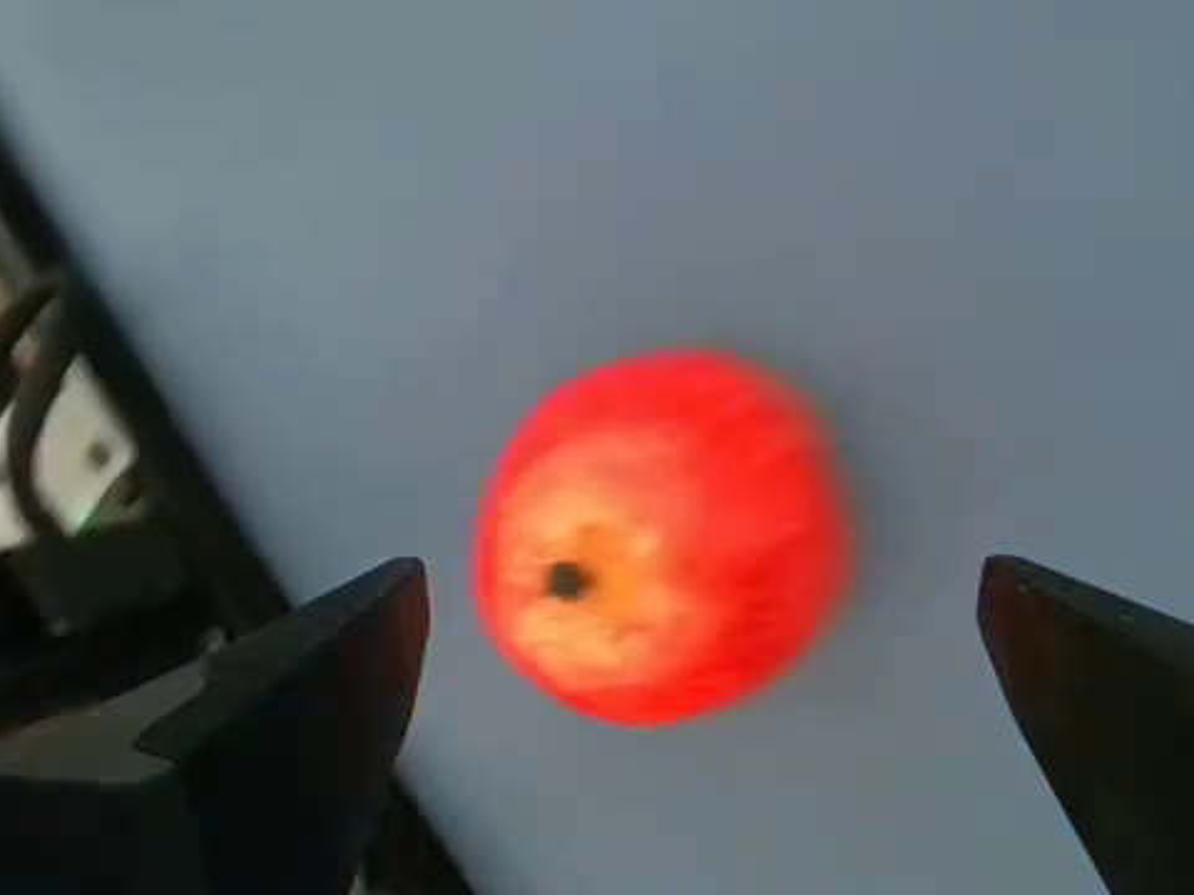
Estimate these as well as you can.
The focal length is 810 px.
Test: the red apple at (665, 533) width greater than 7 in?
no
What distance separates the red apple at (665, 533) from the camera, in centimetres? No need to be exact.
15 cm
